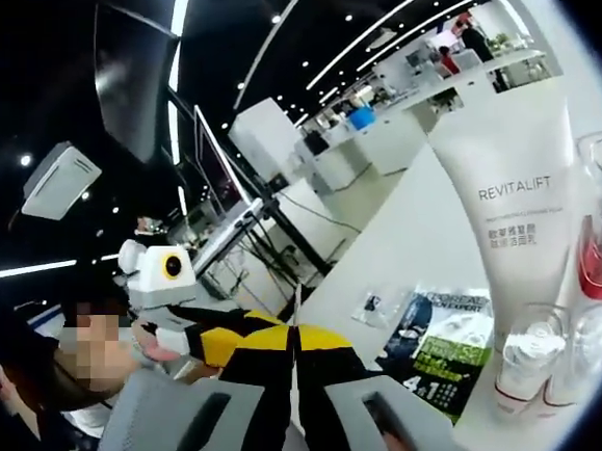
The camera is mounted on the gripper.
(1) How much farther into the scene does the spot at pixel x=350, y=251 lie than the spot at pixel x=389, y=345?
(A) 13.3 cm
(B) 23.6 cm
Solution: (B)
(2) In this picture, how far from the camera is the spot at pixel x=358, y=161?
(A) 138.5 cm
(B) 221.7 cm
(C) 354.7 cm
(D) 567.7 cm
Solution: (C)
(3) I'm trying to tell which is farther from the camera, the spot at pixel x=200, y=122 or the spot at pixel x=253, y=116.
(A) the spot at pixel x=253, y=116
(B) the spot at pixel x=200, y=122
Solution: (A)
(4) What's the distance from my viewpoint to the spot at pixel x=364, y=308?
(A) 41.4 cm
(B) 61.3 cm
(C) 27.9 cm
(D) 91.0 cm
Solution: (C)
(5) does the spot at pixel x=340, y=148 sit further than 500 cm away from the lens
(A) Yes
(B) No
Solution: (B)
